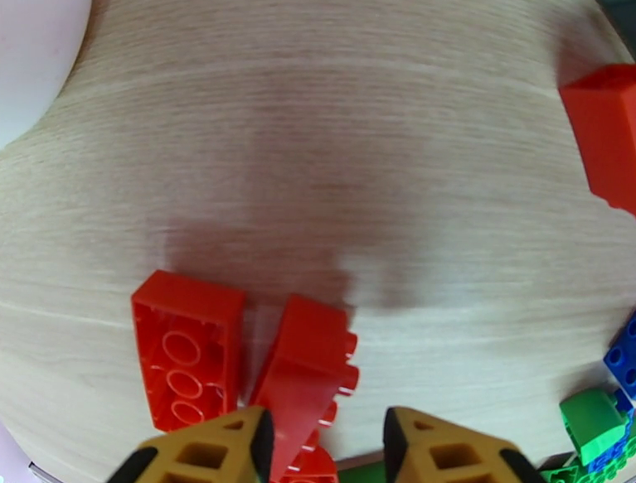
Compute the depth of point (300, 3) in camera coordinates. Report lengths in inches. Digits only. 3.1
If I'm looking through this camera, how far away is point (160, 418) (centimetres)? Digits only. 11.0
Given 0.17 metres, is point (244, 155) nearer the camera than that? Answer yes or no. yes
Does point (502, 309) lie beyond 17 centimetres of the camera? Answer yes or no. no
